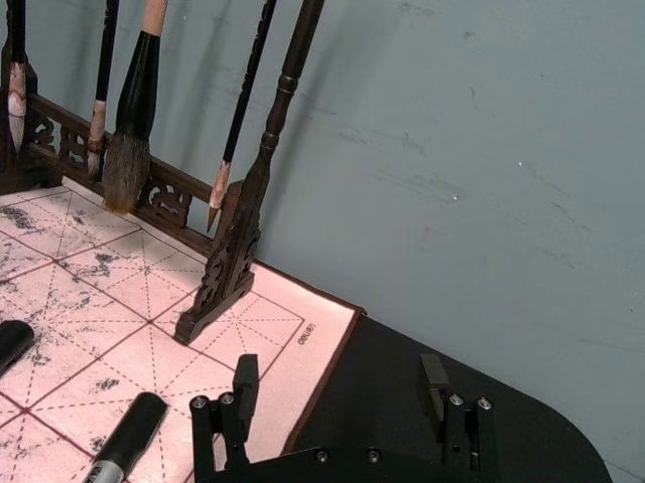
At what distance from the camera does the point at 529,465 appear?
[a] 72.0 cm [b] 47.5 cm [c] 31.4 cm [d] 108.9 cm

c

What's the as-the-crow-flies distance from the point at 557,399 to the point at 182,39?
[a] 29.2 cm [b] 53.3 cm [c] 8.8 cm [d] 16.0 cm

b

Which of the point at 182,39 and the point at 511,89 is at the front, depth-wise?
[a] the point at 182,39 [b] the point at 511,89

b

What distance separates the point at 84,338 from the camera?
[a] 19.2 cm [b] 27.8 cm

b

